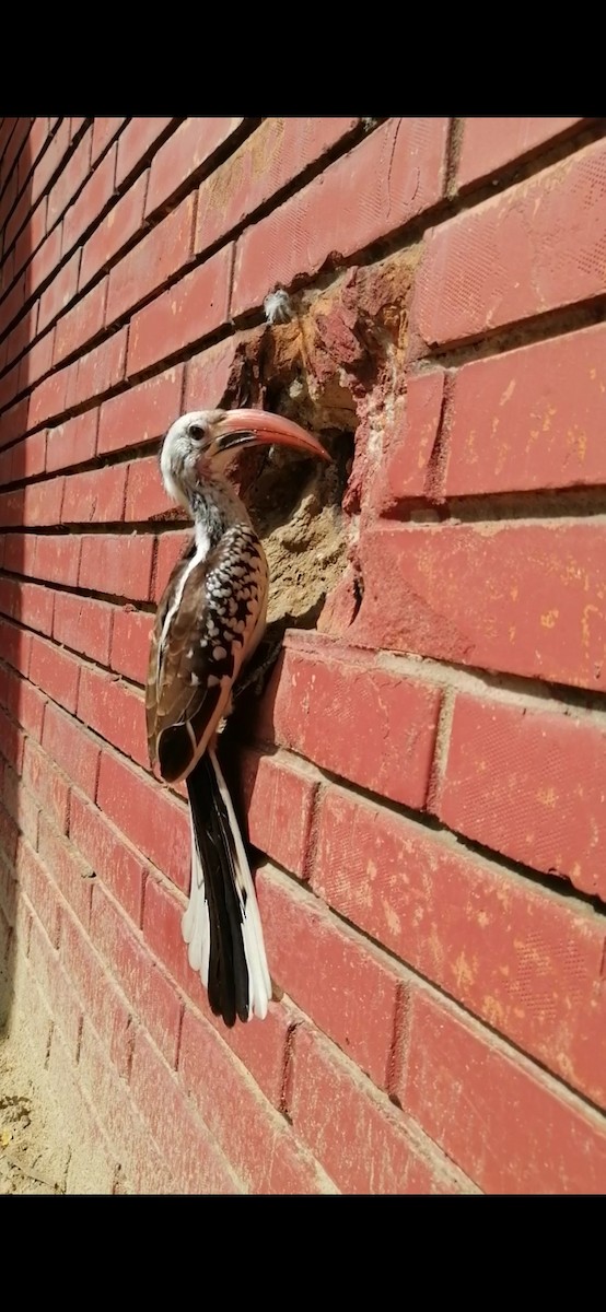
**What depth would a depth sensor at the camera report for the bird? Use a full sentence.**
From the lens, the bird is about 72.4cm away.

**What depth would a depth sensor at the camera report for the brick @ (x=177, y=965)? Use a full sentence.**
From the lens, the brick @ (x=177, y=965) is about 84.7cm away.

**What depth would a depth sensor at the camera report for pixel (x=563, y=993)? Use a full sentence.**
From the lens, pixel (x=563, y=993) is about 49.3cm away.

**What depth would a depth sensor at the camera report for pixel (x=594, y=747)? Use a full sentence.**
From the lens, pixel (x=594, y=747) is about 48.8cm away.

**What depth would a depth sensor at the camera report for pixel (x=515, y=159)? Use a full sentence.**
From the lens, pixel (x=515, y=159) is about 53.8cm away.

